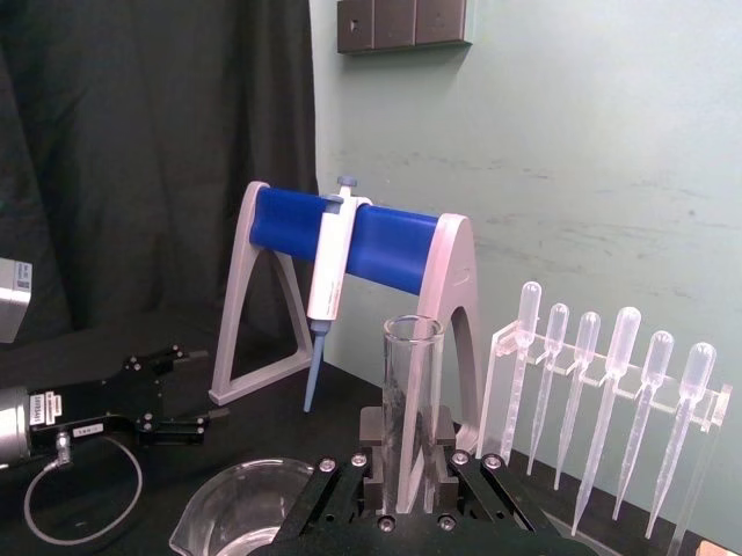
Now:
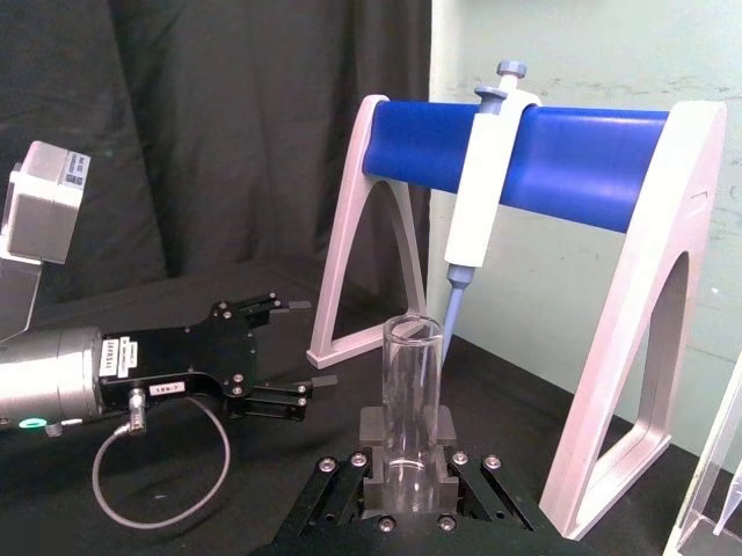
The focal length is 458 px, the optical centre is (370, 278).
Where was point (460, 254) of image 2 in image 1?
[318, 312]
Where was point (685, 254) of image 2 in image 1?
[460, 308]
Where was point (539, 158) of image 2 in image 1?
[370, 242]
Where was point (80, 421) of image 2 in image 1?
[7, 466]
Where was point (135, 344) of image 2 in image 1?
[58, 397]
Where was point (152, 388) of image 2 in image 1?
[75, 431]
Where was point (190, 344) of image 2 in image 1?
[106, 393]
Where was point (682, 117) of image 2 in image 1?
[443, 224]
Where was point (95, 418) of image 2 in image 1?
[24, 461]
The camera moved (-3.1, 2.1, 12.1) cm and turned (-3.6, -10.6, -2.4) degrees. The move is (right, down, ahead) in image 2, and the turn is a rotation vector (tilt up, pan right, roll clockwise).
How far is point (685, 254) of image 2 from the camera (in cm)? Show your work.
Match in image 1: (460, 308)
Lens distortion: small
Without the rotation = (460, 308) rotated by (3.6, 10.6, 2.4) degrees = (551, 286)
Shift in x = 551 − 685 = -134 px
Pixels from centre = 551 − 370 = 181 px
Depth = (focal length × move right − pixels from centre × move ahead) ÷ shift = (458 × (-3.1) − 181 × 12.1) ÷ (-134) = (-1419.8 − 2190.1) ÷ (-134) = -3609.9 ÷ (-134) = 26.9 cm
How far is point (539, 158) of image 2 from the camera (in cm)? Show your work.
Match in image 1: (370, 242)
Lens distortion: small
Without the rotation = (370, 242) rotated by (3.6, 10.6, 2.4) degrees = (458, 214)
Shift in x = 458 − 539 = -81 px
Pixels from centre = 458 − 370 = 88 px
Depth = (focal length × move right − pixels from centre × move ahead) ÷ shift = (458 × (-3.1) − 88 × 12.1) ÷ (-81) = (-1419.8 − 1064.8) ÷ (-81) = -2484.6 ÷ (-81) = 30.7 cm
